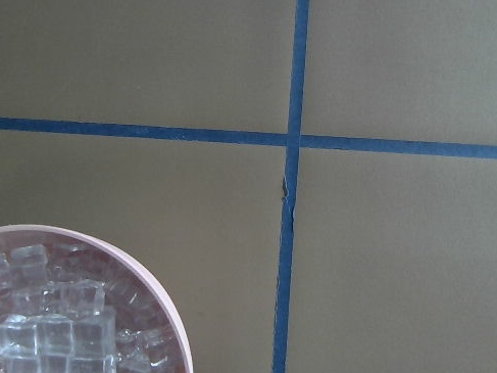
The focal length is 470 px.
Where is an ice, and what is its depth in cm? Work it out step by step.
Position in the image: (95, 330)
Edges: (94, 316), (95, 357)
Span in the image = √((95 - 94)² + (357 - 316)²) = 41 px
Real span ≈ 2.7 cm
Depth = focal length × real span / span in the image = 470 × 2.7 / 41 = 31.0 cm
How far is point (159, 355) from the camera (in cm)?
31.3
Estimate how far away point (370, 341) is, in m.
0.362
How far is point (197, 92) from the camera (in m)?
0.380
